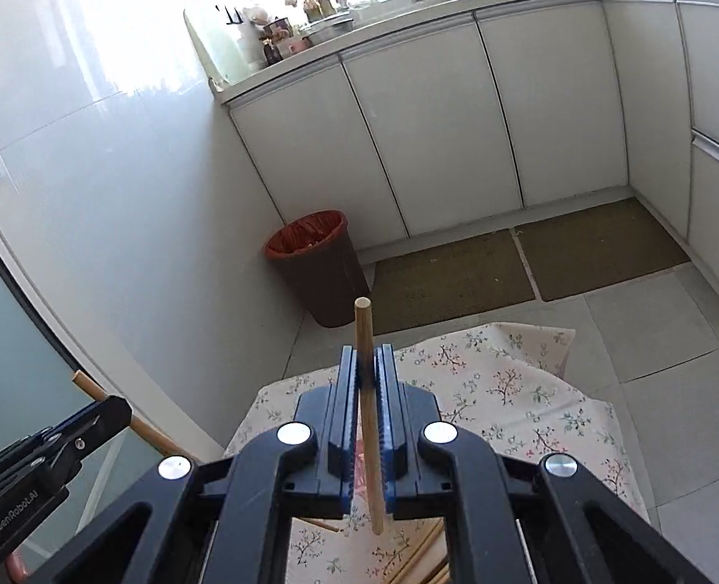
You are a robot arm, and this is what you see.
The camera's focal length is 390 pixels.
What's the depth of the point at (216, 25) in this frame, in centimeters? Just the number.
105.0
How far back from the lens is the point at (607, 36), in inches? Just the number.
30.1
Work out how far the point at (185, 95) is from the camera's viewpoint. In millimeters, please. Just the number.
898
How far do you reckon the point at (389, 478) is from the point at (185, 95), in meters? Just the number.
1.123
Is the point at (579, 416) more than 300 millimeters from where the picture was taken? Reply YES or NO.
YES
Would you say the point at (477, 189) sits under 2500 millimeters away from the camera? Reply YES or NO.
YES
